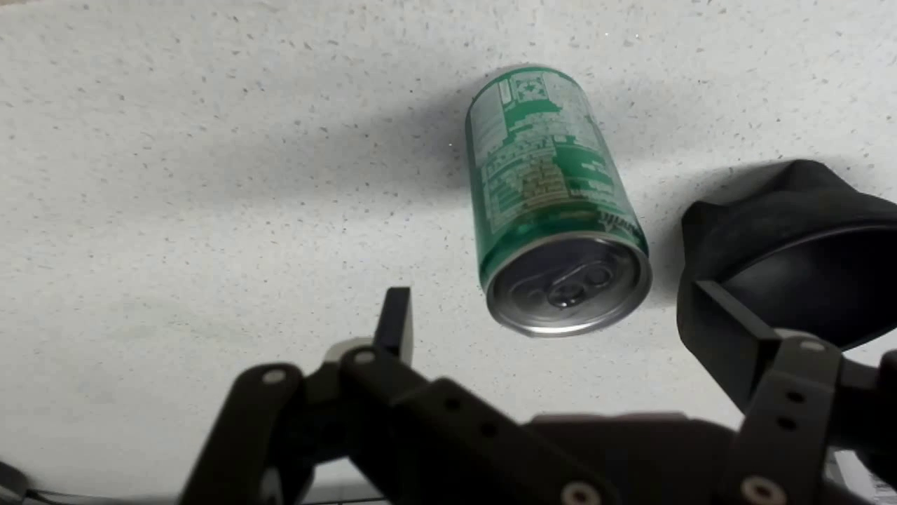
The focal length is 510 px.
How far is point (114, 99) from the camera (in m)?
0.225
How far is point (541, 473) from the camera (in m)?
0.074
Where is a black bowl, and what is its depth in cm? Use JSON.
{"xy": [812, 259], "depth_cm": 27.2}
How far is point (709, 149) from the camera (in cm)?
25.4
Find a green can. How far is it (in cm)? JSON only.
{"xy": [558, 196], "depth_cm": 15.9}
